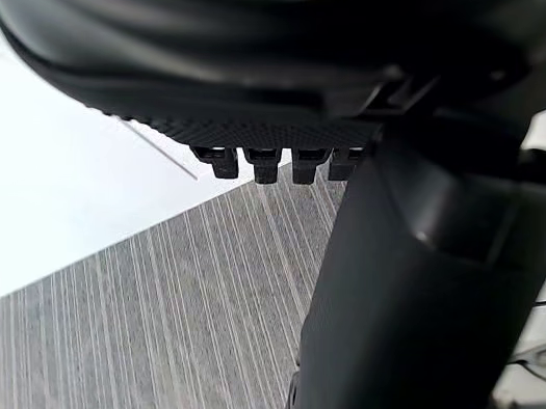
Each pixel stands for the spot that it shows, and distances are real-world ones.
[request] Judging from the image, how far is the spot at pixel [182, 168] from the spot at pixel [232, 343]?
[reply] Around 14 inches.
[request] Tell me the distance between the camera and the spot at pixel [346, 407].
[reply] About 2 inches.
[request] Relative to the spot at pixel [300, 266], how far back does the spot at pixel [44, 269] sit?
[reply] By about 8 inches.
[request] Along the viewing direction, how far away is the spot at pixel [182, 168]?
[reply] It's about 23 inches away.
